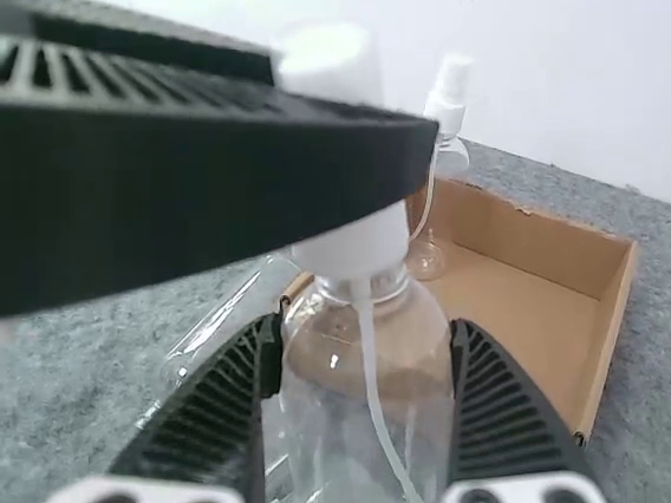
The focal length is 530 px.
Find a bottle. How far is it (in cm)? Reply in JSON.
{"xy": [366, 397], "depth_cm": 11.8}
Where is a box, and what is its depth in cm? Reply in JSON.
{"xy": [541, 279], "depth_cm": 37.2}
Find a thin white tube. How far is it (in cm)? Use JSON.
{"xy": [360, 287], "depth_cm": 11.2}
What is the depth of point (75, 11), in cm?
9.4
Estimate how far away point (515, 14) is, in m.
0.454
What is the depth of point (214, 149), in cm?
6.0
